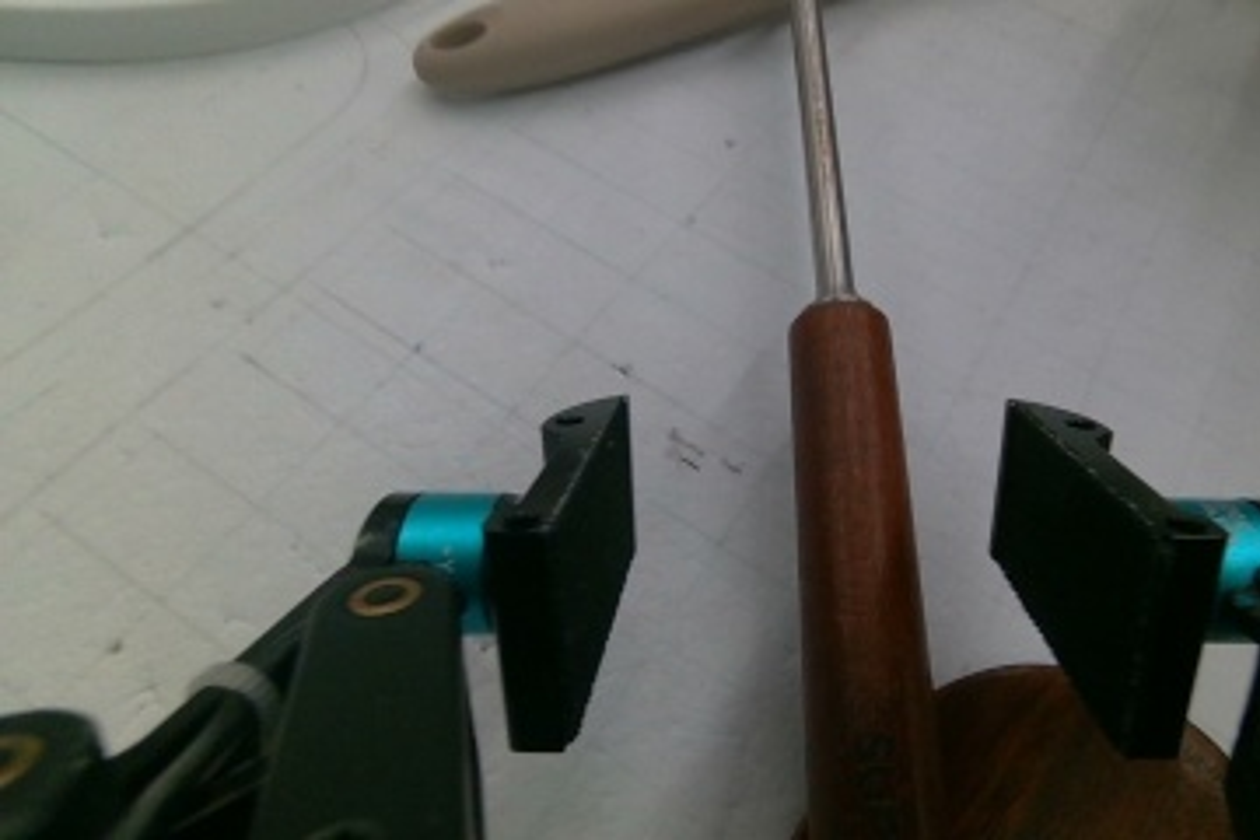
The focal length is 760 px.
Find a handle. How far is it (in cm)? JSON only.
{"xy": [869, 680], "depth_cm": 10.1}
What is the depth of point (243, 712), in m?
0.063
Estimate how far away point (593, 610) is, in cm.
8.3
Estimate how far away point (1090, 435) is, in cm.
9.0
